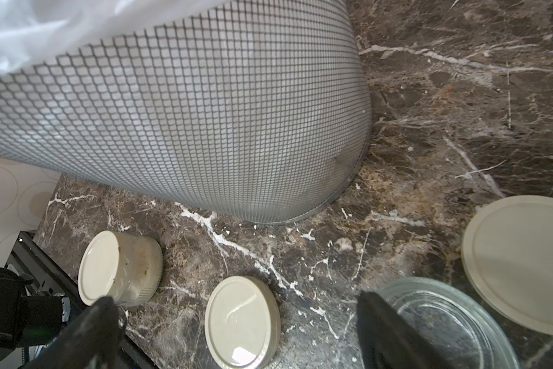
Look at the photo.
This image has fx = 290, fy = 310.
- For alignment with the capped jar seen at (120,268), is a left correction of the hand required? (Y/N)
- Y
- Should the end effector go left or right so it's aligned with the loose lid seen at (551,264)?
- Right
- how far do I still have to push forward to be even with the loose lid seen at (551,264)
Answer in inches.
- 2.7 inches
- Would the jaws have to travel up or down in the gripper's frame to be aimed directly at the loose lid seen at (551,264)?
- Down
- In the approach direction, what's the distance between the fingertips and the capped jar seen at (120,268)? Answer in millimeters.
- 171 millimeters
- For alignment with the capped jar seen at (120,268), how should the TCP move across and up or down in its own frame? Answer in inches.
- Left: 5.4 inches, down: 6.9 inches
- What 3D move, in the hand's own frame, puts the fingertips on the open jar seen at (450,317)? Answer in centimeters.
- Right: 15.3 centimeters, down: 10.8 centimeters, forward: 7.2 centimeters
